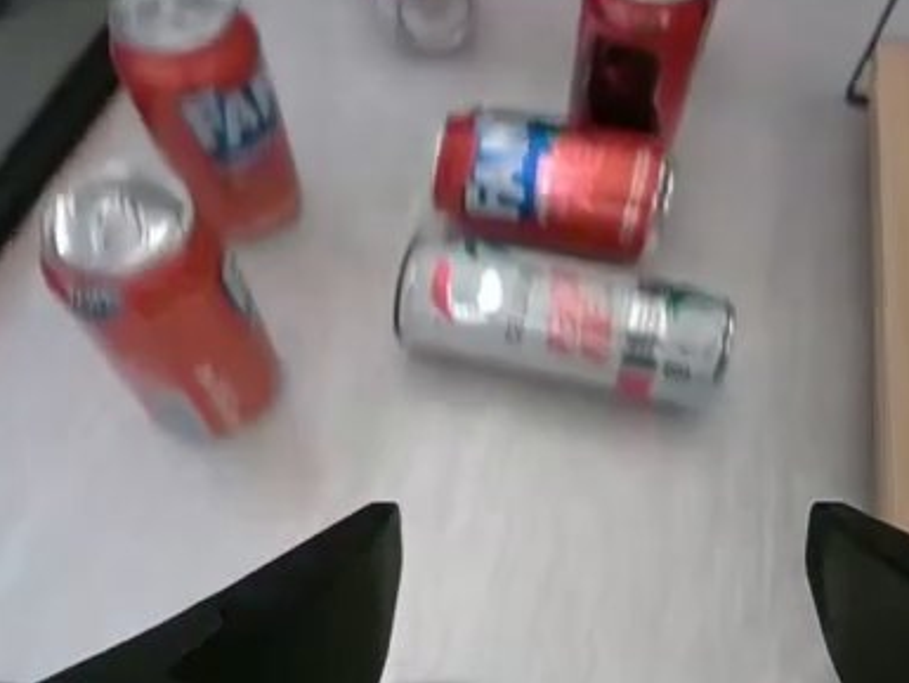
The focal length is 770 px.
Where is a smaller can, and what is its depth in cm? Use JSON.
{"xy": [551, 187], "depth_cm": 38.6}
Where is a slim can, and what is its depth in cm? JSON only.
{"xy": [182, 34], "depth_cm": 32.9}
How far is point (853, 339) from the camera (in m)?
0.421
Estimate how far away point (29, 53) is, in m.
1.720
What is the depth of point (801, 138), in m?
0.496
